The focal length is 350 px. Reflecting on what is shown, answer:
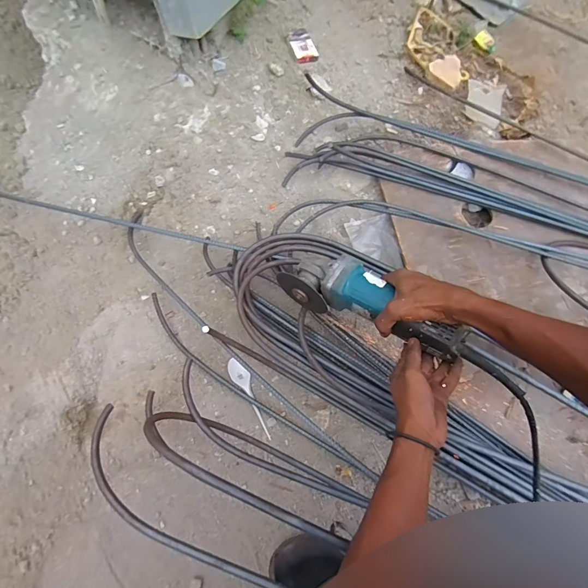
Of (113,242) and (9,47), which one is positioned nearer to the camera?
(113,242)

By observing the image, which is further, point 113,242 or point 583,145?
point 583,145

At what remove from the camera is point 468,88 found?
2.910ft

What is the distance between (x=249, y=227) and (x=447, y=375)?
1.527ft

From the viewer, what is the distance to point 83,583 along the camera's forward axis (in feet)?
1.685

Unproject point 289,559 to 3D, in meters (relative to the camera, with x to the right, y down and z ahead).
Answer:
(-0.006, 0.375, 0.489)

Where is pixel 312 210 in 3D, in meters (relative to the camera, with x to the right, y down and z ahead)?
(0.039, -0.173, 0.714)

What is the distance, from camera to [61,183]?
0.791 m

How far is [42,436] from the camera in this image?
61.0cm

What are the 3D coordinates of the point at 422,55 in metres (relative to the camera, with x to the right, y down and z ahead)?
(0.343, -0.635, 0.924)

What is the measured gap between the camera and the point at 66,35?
2.598 ft

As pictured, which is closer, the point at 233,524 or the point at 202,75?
the point at 233,524

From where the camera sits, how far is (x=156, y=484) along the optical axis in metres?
0.563

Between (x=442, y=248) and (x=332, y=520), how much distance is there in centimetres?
49.5

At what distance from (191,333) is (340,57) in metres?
0.797

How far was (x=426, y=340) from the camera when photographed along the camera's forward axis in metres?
0.451

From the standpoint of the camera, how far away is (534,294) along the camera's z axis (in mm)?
618

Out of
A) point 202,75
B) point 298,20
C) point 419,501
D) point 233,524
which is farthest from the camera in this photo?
point 298,20

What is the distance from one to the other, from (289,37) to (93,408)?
0.959 metres

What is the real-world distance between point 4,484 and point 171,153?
67.5cm

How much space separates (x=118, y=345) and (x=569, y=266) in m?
0.841

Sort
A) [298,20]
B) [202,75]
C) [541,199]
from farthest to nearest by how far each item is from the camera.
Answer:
[298,20] → [202,75] → [541,199]

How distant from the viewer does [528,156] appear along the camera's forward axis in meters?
0.740
